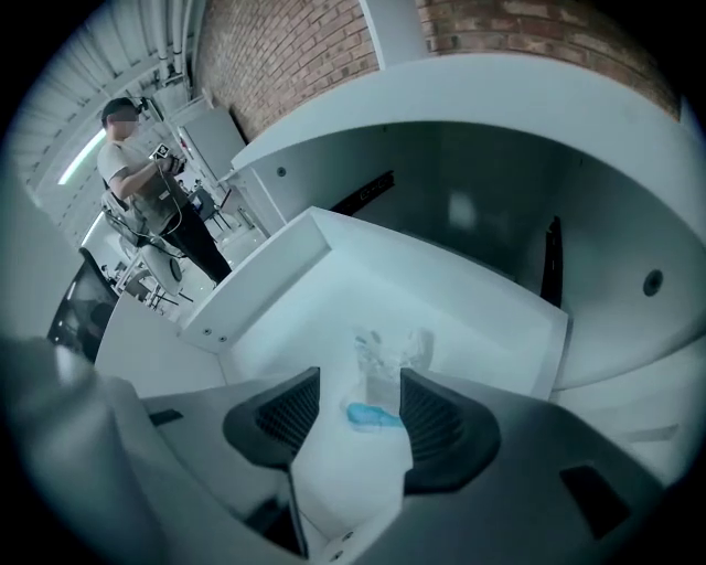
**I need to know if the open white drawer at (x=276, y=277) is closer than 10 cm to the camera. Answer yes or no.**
no

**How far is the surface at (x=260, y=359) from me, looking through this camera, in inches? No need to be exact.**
Roughly 8 in from the viewpoint.

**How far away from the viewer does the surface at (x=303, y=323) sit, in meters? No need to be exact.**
0.21 m from the camera.

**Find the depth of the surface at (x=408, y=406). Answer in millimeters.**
The camera is 91 mm from the surface at (x=408, y=406).

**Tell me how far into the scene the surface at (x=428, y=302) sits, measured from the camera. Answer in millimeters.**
I'd estimate 179 mm.

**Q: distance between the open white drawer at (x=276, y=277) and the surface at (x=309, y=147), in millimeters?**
It comes to 208 mm.

